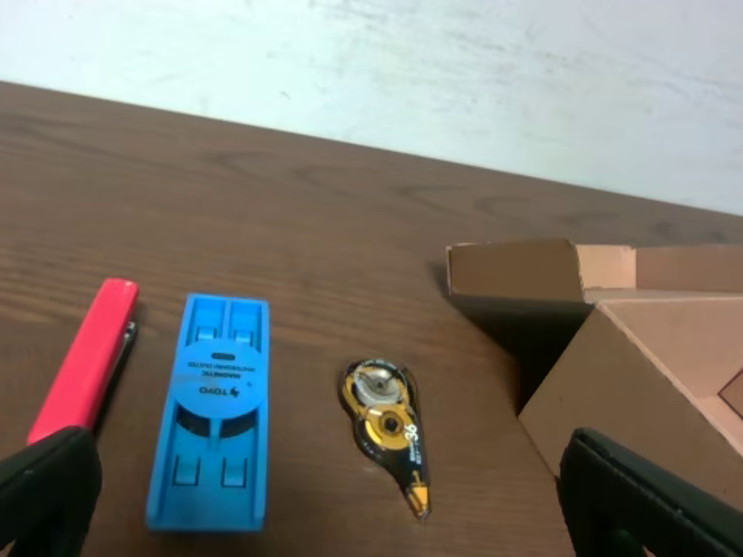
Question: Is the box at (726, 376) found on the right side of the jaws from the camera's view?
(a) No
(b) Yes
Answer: (b) Yes

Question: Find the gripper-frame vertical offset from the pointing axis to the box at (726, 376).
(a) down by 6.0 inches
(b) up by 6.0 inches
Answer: (a) down by 6.0 inches

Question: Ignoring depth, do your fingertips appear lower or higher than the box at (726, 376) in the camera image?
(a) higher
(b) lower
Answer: (b) lower

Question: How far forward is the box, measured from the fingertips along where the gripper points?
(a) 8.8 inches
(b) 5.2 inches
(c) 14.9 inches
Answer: (a) 8.8 inches

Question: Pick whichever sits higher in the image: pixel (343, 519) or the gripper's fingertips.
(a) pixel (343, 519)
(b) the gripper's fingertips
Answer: (b) the gripper's fingertips

